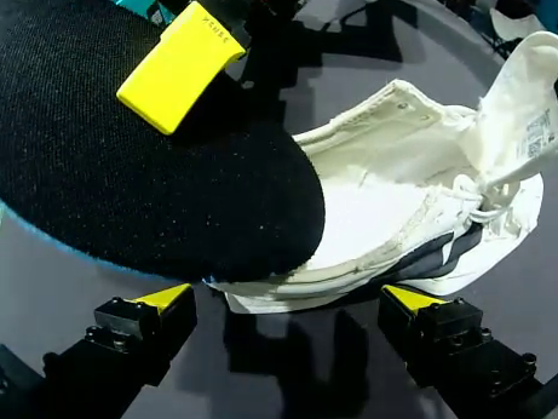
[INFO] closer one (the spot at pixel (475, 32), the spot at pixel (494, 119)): the spot at pixel (494, 119)
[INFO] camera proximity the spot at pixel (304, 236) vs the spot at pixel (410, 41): the spot at pixel (304, 236)
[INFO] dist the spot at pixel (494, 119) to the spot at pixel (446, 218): 69 mm
